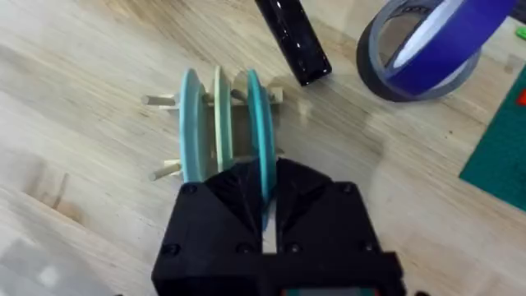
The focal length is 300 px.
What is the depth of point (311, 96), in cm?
31.0
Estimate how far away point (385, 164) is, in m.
0.310
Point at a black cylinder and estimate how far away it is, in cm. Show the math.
Position in the image: (292, 38)
Opposite edges: (278, 43), (312, 26)
Size in the image = √((312 - 278)² + (43 - 26)²) = 38 px
True size ≈ 3.7 cm
Depth = focal length × true size / size in the image = 300 × 3.7 / 38 = 29.2 cm
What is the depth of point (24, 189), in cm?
34.1
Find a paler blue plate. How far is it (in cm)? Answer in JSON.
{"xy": [190, 123], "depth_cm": 21.2}
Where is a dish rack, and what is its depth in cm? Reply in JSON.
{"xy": [164, 100], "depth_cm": 28.7}
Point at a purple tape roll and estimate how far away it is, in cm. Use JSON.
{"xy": [436, 41], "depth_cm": 18.7}
